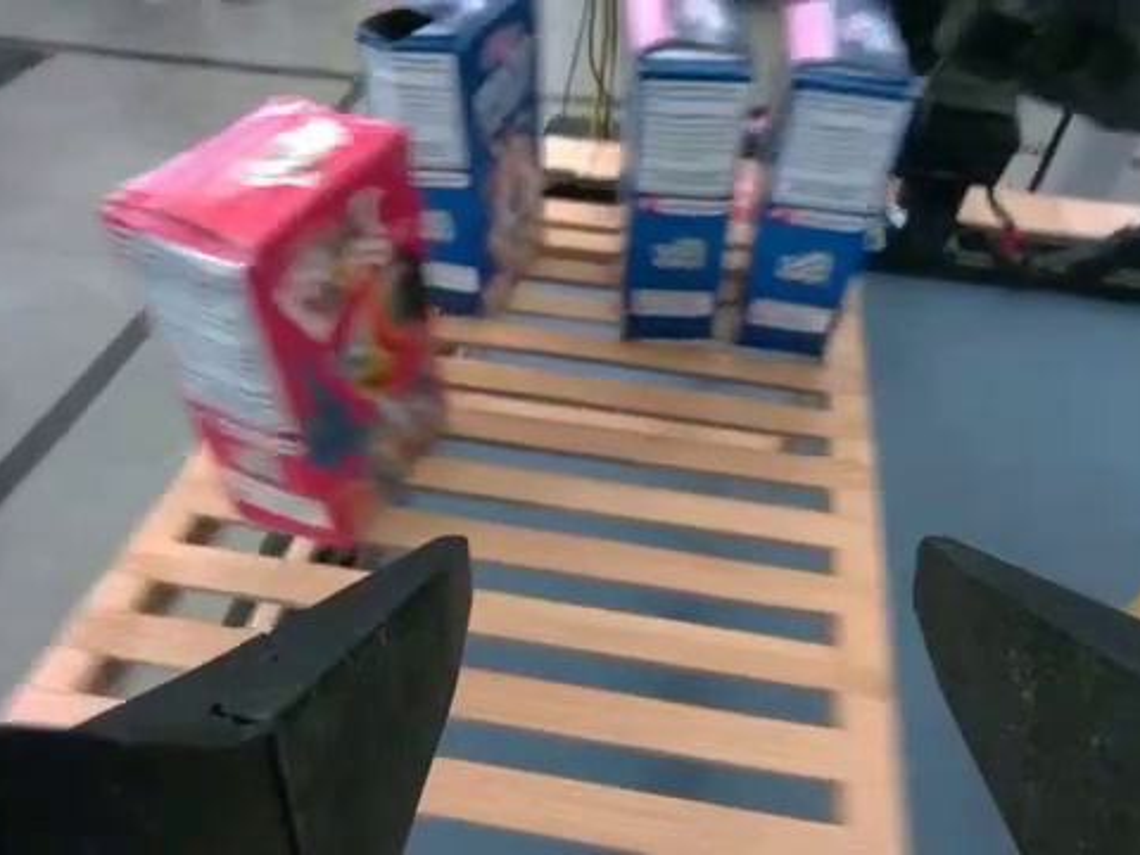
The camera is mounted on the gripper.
Q: Actual length of the red cereal box @ (269,226), please. Measure in centimeters.
A: 12.2 cm
Q: How wide does the red cereal box @ (269,226) measure, in centimeters?
A: 7.4 cm
Q: Estimate the true distance between the blue cereal box @ (685,103) and the red cereal box @ (269,226). Measure in centimeters.
A: 14.7 cm
Q: If you measured from the camera, would the blue cereal box @ (685,103) or the red cereal box @ (269,226) be closer?
A: the red cereal box
